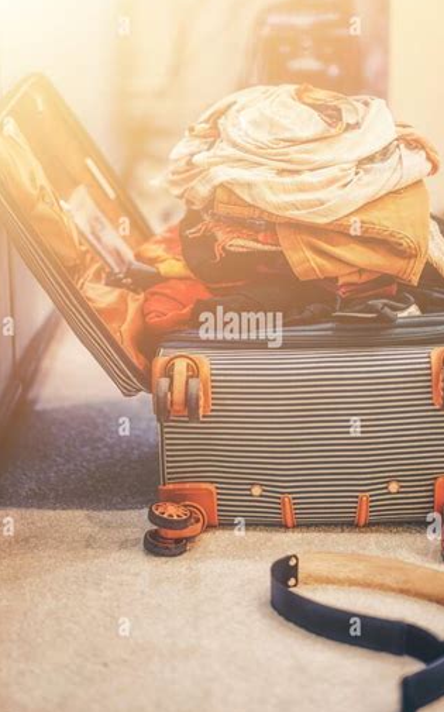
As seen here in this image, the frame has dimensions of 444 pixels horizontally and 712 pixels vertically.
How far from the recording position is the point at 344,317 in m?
1.81

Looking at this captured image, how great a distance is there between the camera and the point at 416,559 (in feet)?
5.70

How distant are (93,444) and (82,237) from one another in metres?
0.44

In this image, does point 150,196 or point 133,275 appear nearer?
point 133,275

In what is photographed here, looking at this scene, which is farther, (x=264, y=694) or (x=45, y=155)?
(x=45, y=155)

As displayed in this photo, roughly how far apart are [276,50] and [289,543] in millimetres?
1688

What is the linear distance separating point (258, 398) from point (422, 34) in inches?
62.9

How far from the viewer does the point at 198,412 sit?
1765 mm

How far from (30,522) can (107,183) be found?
3.20ft

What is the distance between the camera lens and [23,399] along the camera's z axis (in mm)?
2539

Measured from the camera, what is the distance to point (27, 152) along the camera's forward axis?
199 centimetres

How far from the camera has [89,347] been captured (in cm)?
190

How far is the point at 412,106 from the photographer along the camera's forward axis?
2.99 metres

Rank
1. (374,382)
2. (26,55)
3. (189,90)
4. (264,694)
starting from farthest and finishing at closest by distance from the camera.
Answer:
(189,90) → (26,55) → (374,382) → (264,694)

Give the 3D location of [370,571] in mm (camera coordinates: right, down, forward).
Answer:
(227, 330, 1639)

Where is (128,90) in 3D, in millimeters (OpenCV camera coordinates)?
(-363, -1036, 4213)

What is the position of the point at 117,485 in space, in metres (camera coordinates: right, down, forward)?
(-0.20, 0.25, 2.09)

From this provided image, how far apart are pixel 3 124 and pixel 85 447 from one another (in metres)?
0.71

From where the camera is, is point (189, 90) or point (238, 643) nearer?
point (238, 643)

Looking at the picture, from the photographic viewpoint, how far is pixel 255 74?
3315 mm

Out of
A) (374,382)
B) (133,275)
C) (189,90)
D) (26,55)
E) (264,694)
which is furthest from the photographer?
(189,90)

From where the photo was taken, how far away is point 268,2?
4108 mm

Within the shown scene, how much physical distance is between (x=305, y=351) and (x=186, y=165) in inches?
18.0
